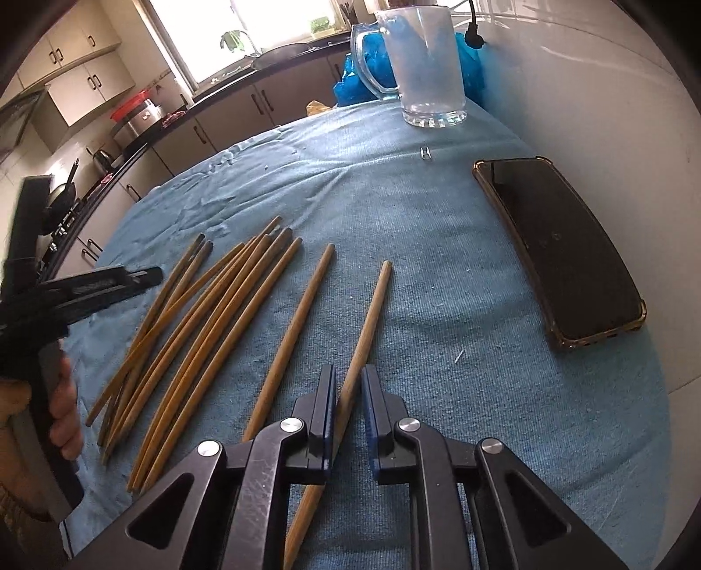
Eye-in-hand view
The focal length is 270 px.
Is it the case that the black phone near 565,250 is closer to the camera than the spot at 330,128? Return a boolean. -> true
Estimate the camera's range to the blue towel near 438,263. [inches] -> approx. 6.0 inches
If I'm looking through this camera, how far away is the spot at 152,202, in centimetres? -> approx. 38.6 centimetres
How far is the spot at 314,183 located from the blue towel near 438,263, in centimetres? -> approx. 14.3 centimetres
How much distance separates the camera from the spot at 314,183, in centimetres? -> approx. 22.9 centimetres
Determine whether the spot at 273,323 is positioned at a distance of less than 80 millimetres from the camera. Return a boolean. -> false
